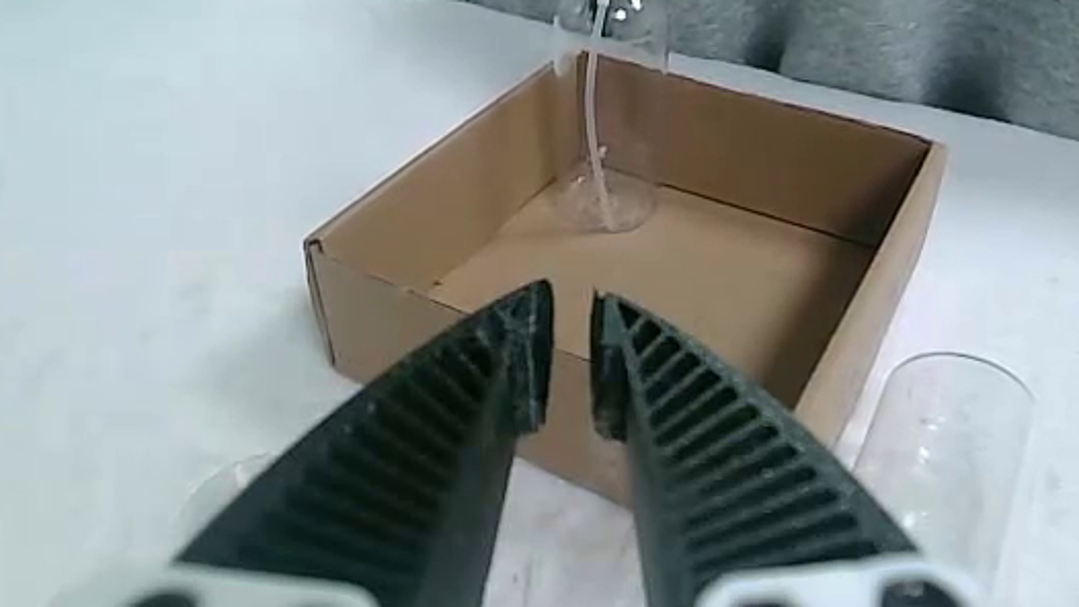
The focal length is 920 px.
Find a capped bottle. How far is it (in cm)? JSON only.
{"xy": [608, 83], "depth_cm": 34.5}
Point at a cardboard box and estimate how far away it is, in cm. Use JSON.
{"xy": [380, 306], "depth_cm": 26.6}
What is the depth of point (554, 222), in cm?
37.6
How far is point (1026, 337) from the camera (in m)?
0.334
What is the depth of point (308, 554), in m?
0.086
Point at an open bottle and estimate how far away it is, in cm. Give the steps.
Location: (942, 452)
Opposite edges: (863, 445), (1018, 482)
Apparent size = sqrt((1018 - 863)**2 + (482 - 445)**2) = 159 px
Physical size ~ 4.5 cm
Depth = focal length * physical size / apparent size = 920 * 4.5 / 159 = 26.0 cm
